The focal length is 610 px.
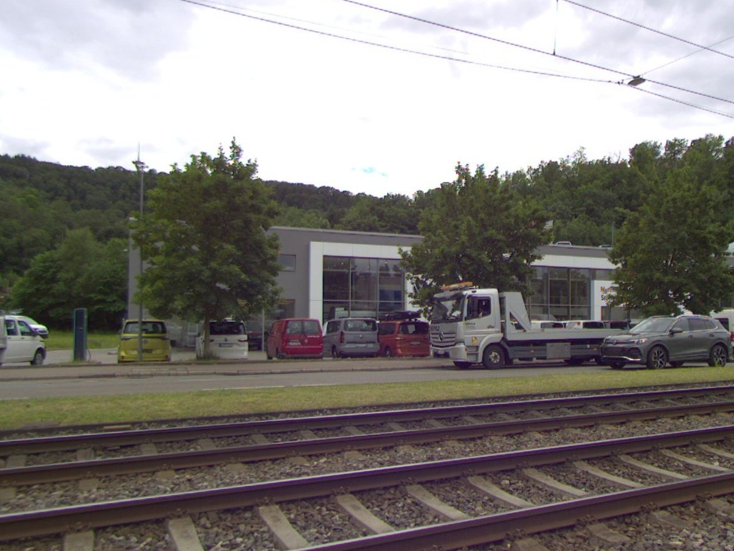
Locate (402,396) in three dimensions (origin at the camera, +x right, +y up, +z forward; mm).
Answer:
(575, -1872, 9686)

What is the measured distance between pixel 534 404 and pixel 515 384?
4.91 ft

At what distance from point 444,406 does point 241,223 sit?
14104 millimetres

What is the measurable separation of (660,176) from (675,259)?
5.37m

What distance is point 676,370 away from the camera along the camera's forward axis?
13.6m

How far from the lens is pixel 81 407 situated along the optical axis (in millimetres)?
8158

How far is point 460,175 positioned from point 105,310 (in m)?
66.6

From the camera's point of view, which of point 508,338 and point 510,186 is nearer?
point 508,338

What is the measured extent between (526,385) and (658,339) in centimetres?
918

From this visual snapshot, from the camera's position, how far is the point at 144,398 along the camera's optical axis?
28.8 ft

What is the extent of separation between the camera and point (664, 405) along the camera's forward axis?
921 centimetres

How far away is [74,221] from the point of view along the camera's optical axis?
8094 cm

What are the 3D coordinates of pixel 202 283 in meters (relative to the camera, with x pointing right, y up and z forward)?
(-6.10, -0.28, 22.97)

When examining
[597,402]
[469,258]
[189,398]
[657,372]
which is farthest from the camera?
[469,258]

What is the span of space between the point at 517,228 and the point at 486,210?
5.26ft

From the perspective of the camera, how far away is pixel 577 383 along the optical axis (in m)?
11.5

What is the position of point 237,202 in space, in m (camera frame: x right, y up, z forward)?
(-4.57, 2.45, 21.96)

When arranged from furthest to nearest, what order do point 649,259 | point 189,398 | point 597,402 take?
point 649,259 > point 597,402 > point 189,398

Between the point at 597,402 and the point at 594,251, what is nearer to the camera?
the point at 597,402

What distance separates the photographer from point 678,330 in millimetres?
18163

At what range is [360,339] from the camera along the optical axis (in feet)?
87.6

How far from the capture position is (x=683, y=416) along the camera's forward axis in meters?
8.18
